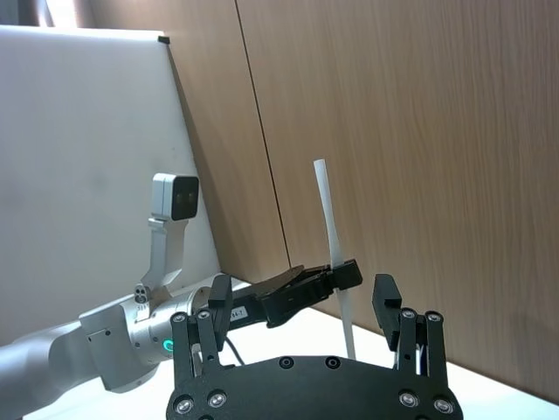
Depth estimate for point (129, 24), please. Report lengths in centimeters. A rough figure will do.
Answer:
Maybe 108cm.
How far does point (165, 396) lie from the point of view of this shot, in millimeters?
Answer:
That's 545mm.
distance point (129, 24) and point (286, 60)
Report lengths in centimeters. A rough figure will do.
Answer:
Close to 78cm.
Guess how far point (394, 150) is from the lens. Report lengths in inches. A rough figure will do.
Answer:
I'd estimate 18in.
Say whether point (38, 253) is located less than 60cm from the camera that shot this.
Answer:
Nope
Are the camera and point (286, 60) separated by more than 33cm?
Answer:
Yep
